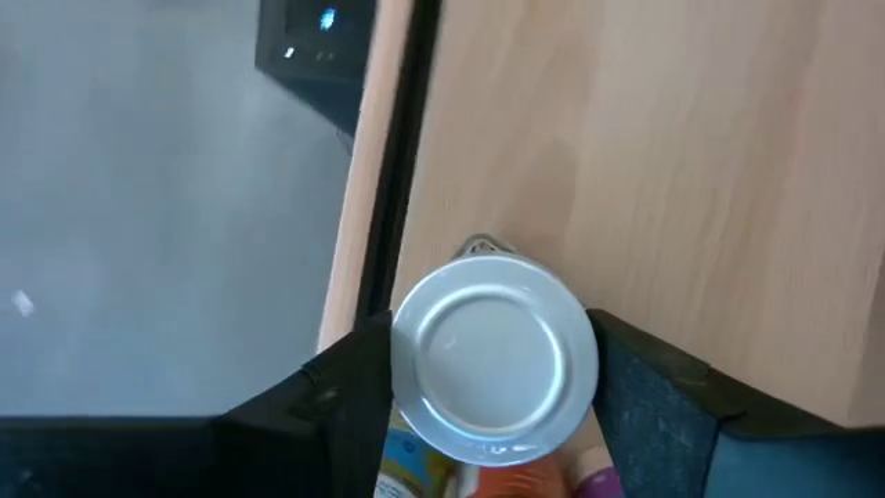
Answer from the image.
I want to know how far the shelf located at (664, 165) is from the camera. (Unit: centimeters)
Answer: I'd say 18.8 cm.
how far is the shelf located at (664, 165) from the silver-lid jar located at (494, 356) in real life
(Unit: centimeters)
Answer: They're about 14.1 cm apart.
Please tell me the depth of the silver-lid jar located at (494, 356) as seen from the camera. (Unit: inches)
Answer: I'd say 3.5 in.
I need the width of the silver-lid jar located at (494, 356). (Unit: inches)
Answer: roughly 1.7 in
